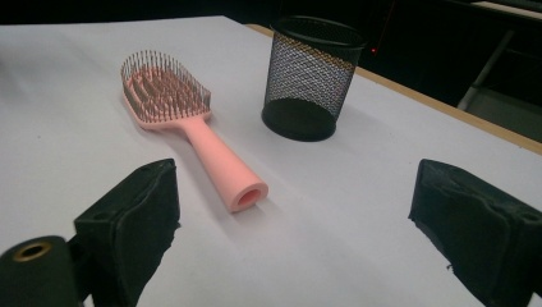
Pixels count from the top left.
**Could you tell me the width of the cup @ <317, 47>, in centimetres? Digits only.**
7.7

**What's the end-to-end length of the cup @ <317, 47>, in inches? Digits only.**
5.0

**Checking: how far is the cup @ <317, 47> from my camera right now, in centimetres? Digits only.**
22.5

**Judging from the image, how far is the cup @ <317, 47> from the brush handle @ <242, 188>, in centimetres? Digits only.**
13.1

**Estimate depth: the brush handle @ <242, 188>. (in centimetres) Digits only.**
17.7

